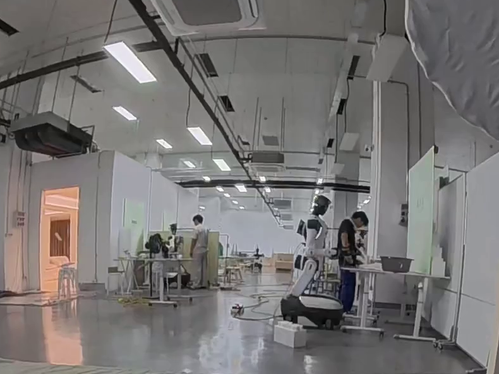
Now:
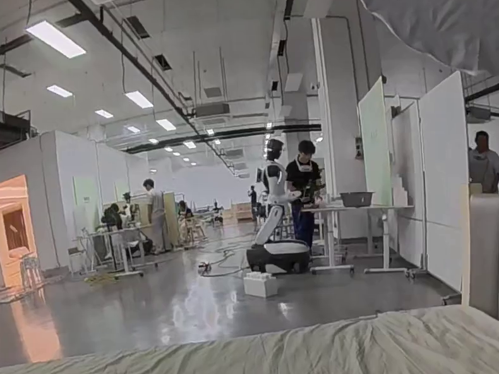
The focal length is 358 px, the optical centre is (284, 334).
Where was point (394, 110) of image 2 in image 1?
[442, 181]
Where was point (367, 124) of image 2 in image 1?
[415, 191]
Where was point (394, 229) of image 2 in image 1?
[428, 298]
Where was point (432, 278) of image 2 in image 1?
[459, 351]
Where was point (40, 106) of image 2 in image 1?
[104, 124]
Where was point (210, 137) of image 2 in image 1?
[262, 184]
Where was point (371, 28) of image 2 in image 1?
[429, 97]
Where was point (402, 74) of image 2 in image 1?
[454, 146]
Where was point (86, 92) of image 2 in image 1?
[149, 119]
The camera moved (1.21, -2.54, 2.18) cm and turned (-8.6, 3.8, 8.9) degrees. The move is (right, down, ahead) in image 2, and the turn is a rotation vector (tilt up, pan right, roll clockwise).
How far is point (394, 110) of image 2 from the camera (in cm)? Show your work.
Same point in image 1: (442, 181)
Lens distortion: too large to triangulate
Estimated depth ≈ 358.5 cm
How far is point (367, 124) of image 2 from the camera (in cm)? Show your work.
Same point in image 1: (415, 191)
Lens distortion: too large to triangulate
Estimated depth ≈ 392.5 cm
